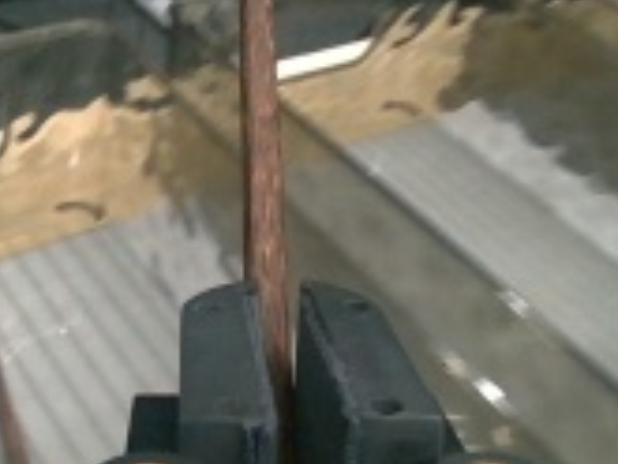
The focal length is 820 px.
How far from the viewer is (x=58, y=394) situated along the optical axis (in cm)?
24.0

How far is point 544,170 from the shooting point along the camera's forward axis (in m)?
0.37

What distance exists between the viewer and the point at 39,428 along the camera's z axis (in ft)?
0.75

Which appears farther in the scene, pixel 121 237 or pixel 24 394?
pixel 121 237

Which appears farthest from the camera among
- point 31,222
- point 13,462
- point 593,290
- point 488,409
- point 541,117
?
point 541,117

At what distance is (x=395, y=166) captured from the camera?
0.38 meters

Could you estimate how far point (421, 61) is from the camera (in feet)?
1.31

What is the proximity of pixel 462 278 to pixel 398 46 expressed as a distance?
0.653 feet

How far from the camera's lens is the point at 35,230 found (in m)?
0.29

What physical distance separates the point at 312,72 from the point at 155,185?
0.11 m

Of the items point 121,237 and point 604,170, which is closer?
point 121,237

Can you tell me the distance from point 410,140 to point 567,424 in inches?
8.40

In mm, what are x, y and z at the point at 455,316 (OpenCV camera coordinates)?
(37, 23, 220)

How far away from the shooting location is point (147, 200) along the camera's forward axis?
28.0 cm

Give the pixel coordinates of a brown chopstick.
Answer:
(260, 166)

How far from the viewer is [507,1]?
1.201 feet

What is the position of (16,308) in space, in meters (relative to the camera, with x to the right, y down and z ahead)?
(-0.098, 0.026, 0.261)

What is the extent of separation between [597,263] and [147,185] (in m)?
0.19
